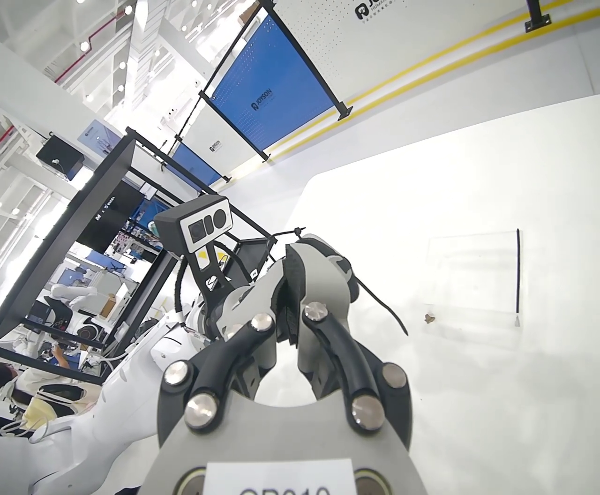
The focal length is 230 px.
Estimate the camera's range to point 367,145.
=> The depth is 1891mm.
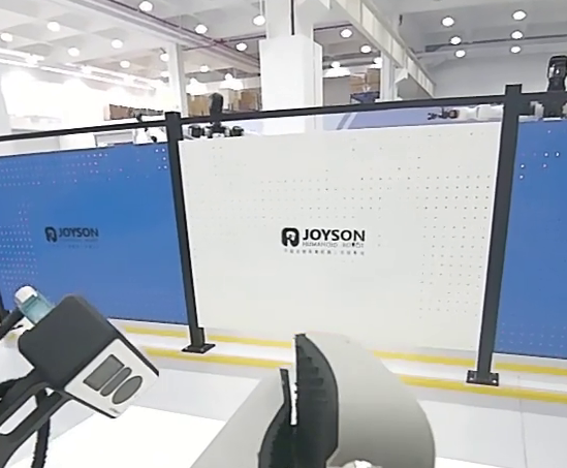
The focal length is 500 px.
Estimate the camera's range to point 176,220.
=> The depth is 2714mm.
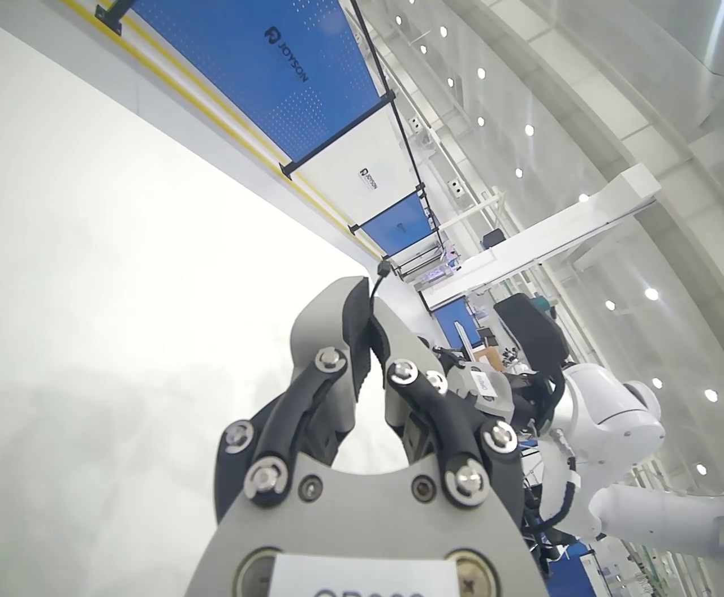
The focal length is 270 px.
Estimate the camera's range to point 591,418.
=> The depth is 250mm.
